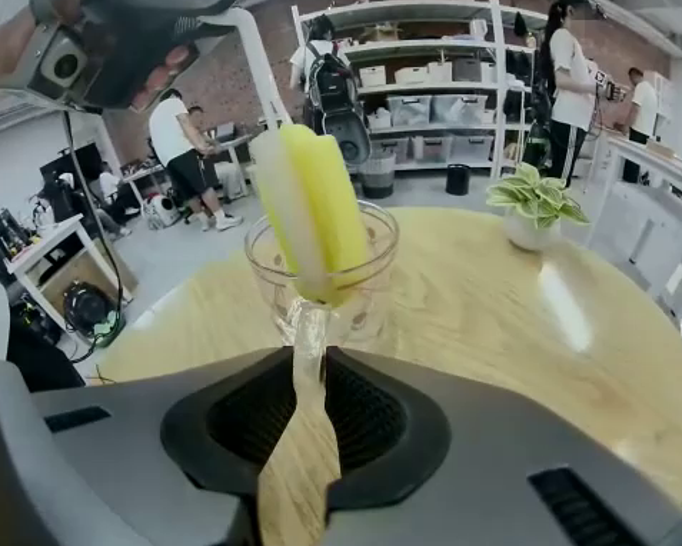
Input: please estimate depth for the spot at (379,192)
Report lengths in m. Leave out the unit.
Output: 1.911
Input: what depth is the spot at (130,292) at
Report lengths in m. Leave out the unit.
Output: 1.296
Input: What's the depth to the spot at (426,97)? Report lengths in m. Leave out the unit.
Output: 1.574
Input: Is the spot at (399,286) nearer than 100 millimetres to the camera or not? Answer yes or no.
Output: no
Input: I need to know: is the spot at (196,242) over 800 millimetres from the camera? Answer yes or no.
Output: yes
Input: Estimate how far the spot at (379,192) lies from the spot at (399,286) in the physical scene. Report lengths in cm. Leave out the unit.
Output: 189.6
